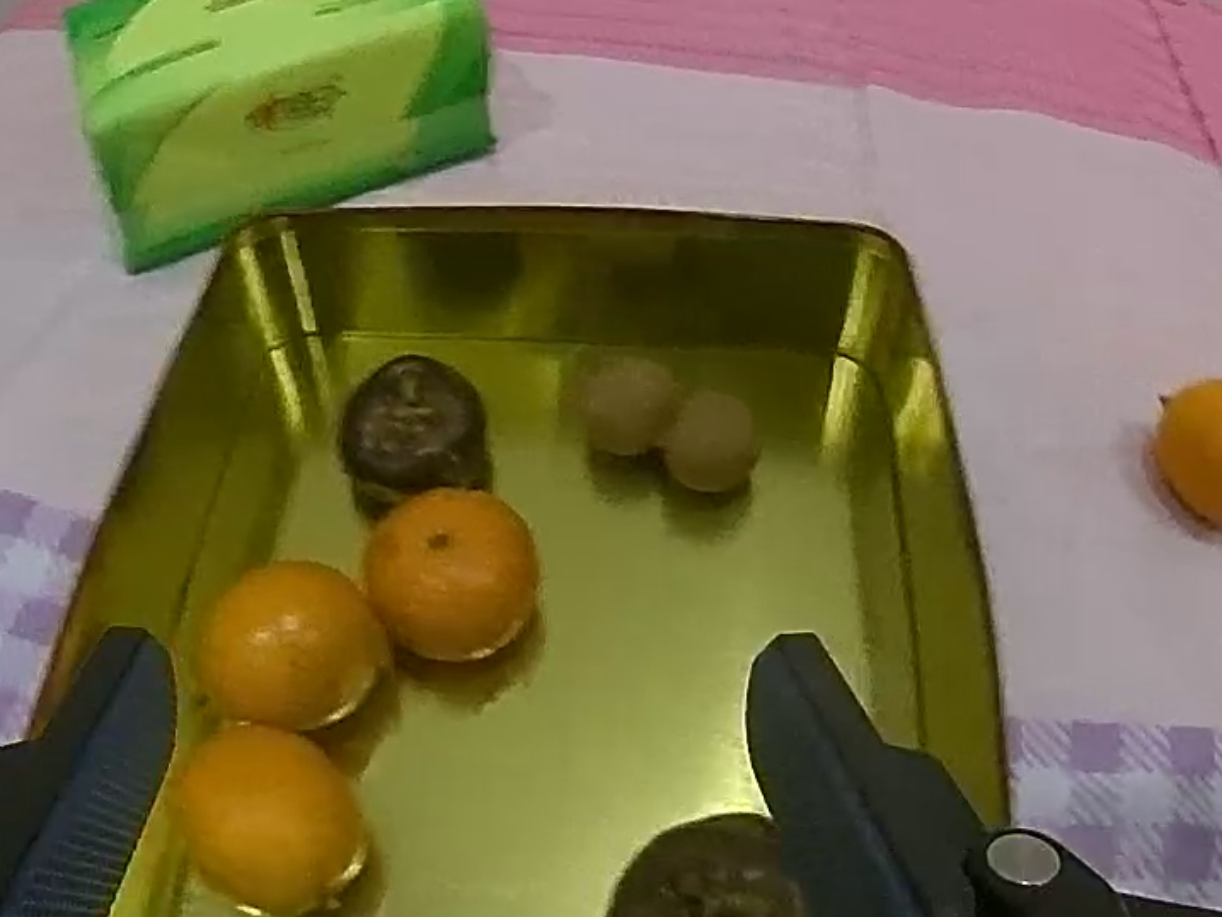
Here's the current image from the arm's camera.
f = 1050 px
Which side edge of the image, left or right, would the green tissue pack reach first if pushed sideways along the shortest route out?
left

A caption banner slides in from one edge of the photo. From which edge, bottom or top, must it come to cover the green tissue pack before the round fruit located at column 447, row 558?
top

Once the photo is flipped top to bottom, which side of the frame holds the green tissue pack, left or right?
left

